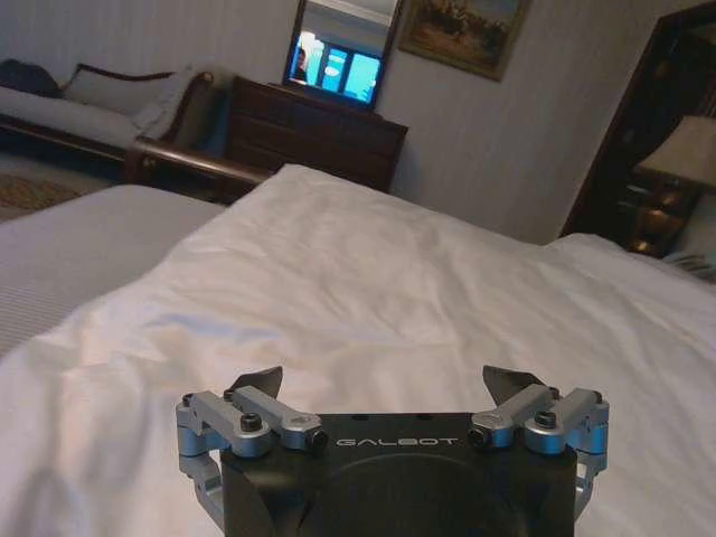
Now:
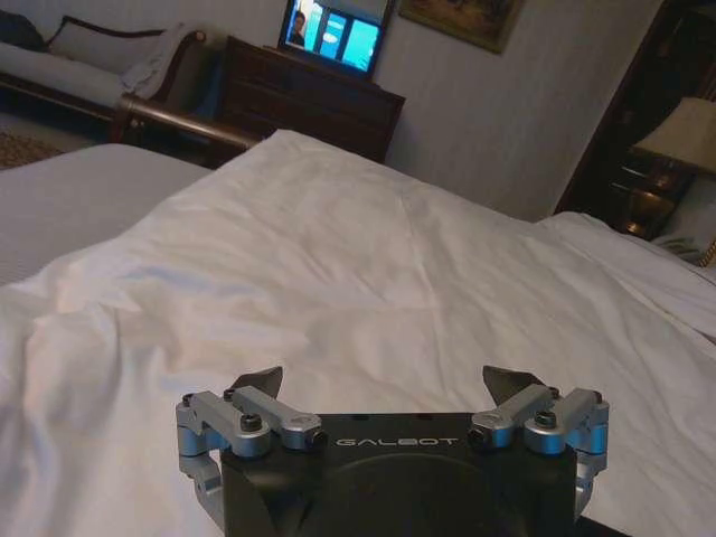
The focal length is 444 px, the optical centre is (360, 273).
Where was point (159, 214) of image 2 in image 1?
[177, 257]
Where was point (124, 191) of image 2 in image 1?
[139, 232]
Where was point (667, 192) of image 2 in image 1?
[675, 210]
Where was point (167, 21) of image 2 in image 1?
[176, 64]
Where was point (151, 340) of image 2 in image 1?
[177, 390]
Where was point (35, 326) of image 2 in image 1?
[63, 380]
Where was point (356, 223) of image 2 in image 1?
[369, 257]
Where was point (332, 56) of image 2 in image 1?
[334, 89]
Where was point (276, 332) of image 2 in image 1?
[299, 376]
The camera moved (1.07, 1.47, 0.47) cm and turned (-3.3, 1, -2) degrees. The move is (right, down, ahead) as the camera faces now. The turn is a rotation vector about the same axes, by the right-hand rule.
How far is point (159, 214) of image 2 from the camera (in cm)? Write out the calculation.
Match in image 1: (177, 257)
Lens distortion: small
Without the rotation = (177, 257) rotated by (3.3, -1, 2) degrees = (168, 225)
Parallax in y = 225 − 214 = 11 px
Pixels from centre = 225 − 273 = -48 px
Depth = (focal length × move down − pixels from centre × move ahead) / parallax = (444 × 1.47 − (-48) × 0.47) / 11 = (652.68 − (-22.56)) / 11 = 675.24 / 11 = 61.4 cm
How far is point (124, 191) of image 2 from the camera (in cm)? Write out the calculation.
Match in image 1: (139, 232)
Lens distortion: small
Without the rotation = (139, 232) rotated by (3.3, -1, 2) degrees = (130, 198)
Parallax in y = 198 − 191 = 7 px, too small to triangulate
Depth ≈ 107.3 cm
